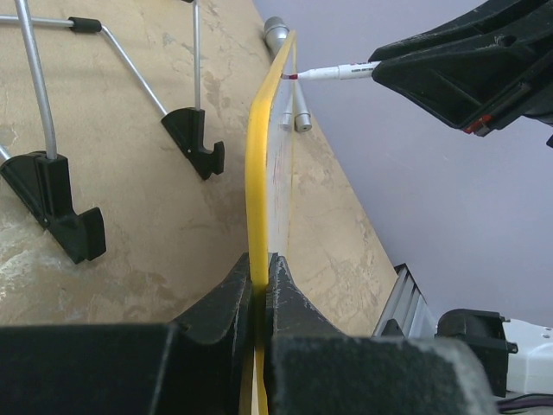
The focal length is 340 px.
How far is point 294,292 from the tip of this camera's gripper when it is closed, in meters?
0.04

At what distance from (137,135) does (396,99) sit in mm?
492

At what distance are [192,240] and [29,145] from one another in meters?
0.13

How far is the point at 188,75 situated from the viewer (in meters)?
0.39

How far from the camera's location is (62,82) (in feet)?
0.84

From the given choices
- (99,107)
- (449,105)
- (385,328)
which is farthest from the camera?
(385,328)

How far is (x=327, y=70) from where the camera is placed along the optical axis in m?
0.24

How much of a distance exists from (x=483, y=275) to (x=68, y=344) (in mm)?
722

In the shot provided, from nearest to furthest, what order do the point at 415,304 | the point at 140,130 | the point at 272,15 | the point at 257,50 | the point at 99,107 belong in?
the point at 99,107 → the point at 140,130 → the point at 257,50 → the point at 415,304 → the point at 272,15

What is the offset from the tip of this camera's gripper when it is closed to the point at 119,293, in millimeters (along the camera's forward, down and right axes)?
(75, 31, -100)

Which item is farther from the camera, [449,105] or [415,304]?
[415,304]

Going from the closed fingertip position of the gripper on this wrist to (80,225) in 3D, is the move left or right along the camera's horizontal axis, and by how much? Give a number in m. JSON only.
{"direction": "left", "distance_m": 0.109}

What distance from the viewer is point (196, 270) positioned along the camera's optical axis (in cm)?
28.0

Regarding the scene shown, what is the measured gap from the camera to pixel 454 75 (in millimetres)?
230

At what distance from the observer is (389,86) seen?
242 mm

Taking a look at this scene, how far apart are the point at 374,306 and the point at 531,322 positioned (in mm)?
329

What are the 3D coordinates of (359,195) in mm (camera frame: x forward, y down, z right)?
(692, -30, 158)

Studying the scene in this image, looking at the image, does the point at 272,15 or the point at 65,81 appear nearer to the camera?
the point at 65,81

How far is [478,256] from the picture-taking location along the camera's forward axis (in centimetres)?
62.2

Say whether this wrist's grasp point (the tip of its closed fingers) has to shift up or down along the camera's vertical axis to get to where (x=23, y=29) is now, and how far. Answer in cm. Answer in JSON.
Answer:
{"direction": "up", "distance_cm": 11.1}

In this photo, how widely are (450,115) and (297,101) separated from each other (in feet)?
1.11

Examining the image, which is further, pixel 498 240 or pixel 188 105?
pixel 498 240

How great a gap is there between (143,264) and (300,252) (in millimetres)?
212

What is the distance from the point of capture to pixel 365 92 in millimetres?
645

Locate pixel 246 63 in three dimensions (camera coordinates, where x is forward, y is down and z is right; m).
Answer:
(0.521, -0.228, -0.055)

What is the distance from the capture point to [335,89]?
66.7cm

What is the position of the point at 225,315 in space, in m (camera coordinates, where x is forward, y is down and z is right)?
(0.088, 0.028, -0.015)
